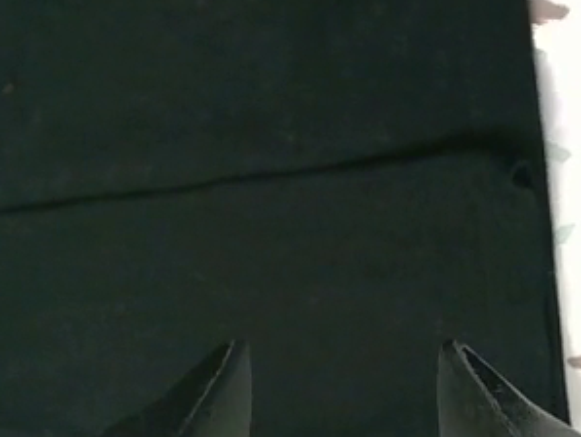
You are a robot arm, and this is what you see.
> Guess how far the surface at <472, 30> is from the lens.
211mm
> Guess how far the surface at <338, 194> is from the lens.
255mm
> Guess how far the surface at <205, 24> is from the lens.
237mm
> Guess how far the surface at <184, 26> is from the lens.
239mm
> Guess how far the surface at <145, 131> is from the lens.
266mm
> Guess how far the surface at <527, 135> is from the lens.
223mm
